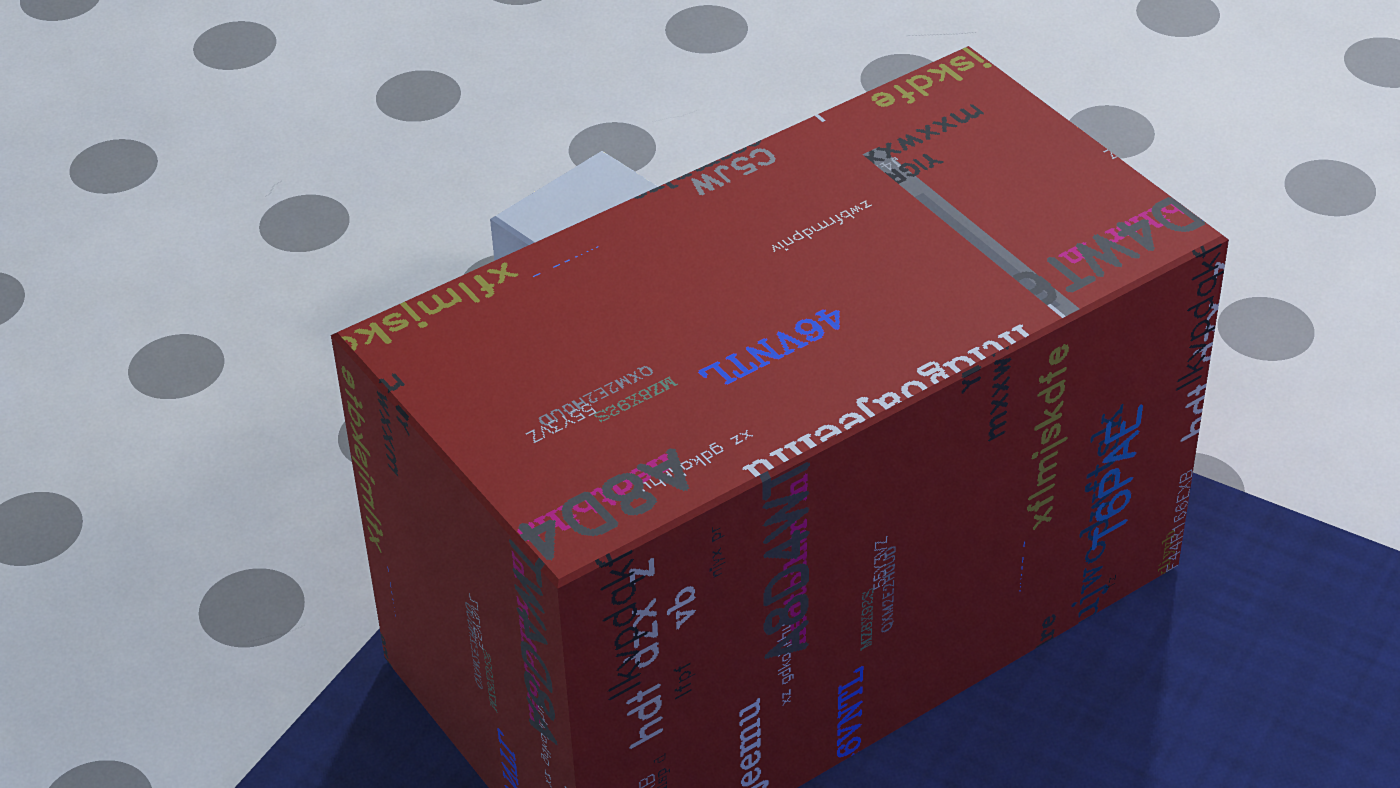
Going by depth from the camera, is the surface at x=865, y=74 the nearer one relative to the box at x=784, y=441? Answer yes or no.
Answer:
no
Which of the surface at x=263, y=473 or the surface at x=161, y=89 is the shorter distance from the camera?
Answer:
the surface at x=263, y=473
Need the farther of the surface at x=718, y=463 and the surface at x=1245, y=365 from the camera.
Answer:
the surface at x=1245, y=365
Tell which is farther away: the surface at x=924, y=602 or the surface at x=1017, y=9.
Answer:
the surface at x=1017, y=9
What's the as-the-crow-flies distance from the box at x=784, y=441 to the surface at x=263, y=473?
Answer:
147 mm
